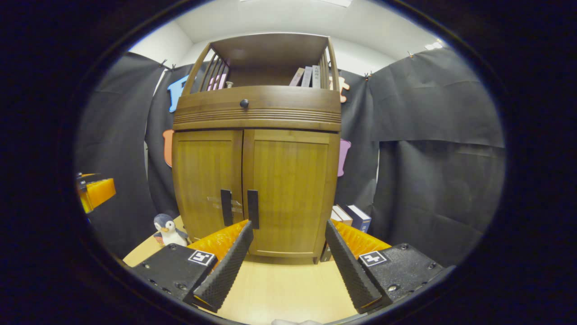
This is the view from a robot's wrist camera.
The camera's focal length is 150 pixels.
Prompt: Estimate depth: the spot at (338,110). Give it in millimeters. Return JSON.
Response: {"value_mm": 390}

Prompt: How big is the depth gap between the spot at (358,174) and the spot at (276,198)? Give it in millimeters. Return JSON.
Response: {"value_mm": 632}

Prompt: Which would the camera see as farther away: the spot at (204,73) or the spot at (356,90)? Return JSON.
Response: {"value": "spot at (356,90)"}

